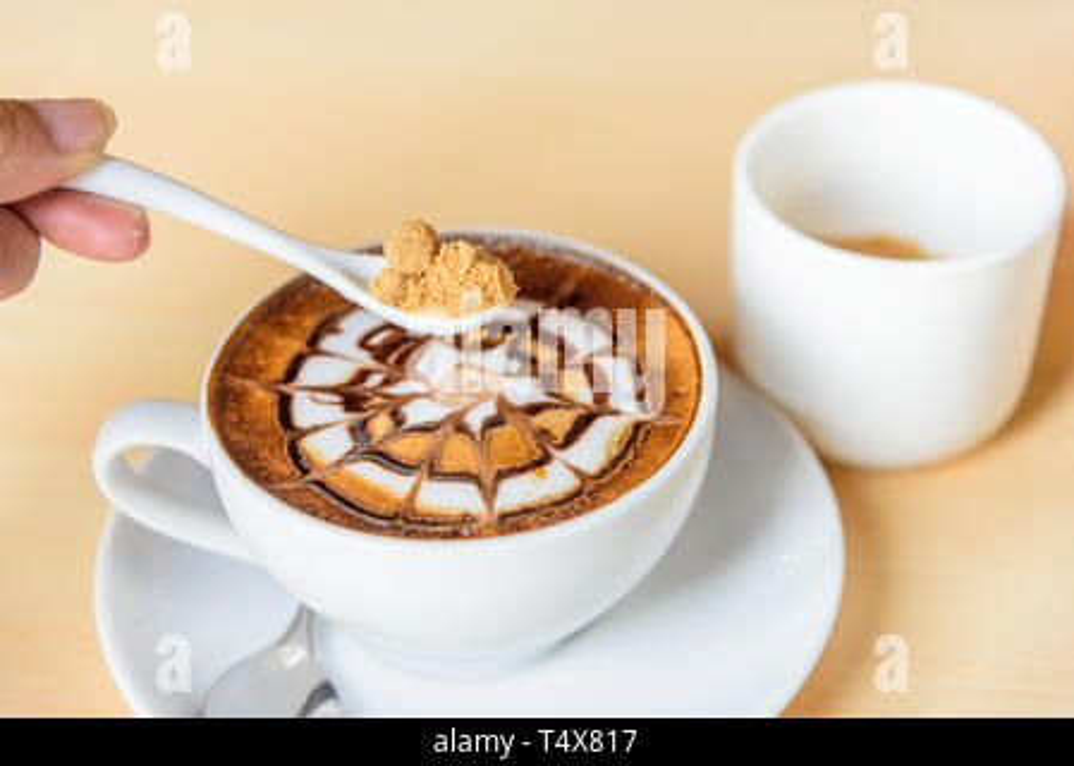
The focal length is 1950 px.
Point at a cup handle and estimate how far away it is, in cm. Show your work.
Location: (149, 494)
Endpoints: (116, 410), (245, 561)
Size in the image = √((245 - 116)² + (561 - 410)²) = 199 px
Actual size ≈ 4.1 cm
Distance from the camera = focal length × actual size / size in the image = 1950 × 4.1 / 199 = 40.2 cm
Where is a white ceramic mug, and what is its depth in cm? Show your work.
Location: (424, 573)
Endpoints: (104, 491), (668, 539)
Size in the image = √((668 - 104)² + (539 - 491)²) = 566 px
Actual size ≈ 11.0 cm
Distance from the camera = focal length × actual size / size in the image = 1950 × 11.0 / 566 = 37.9 cm
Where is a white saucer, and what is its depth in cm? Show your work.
Location: (611, 666)
Endpoints: (101, 637), (840, 580)
Size in the image = √((840 - 101)² + (637 - 580)²) = 741 px
Actual size ≈ 15.8 cm
Distance from the camera = focal length × actual size / size in the image = 1950 × 15.8 / 741 = 41.6 cm
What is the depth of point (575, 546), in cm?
37.1
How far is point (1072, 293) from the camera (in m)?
0.508
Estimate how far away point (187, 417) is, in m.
0.403
